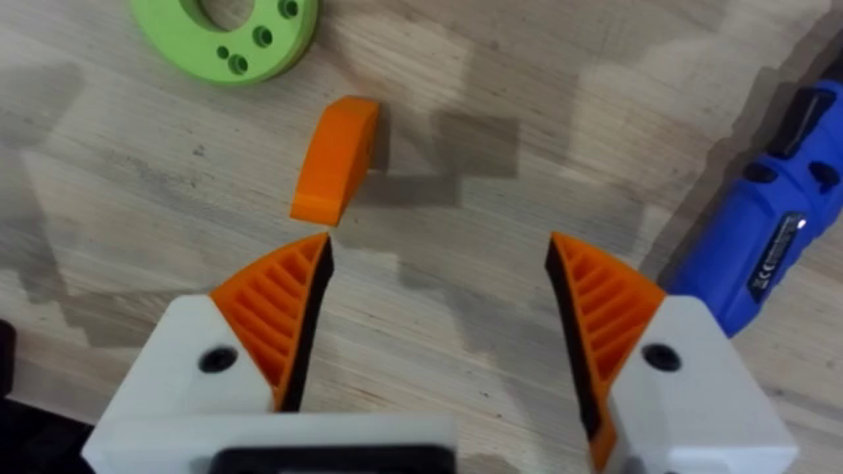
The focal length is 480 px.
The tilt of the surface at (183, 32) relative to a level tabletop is 2°.
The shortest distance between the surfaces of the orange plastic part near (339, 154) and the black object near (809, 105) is 20 cm.
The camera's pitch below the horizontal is 66°.
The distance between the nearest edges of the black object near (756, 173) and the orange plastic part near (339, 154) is 19 cm.
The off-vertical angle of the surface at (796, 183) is 67°.
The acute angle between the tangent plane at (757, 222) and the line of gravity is 49°.
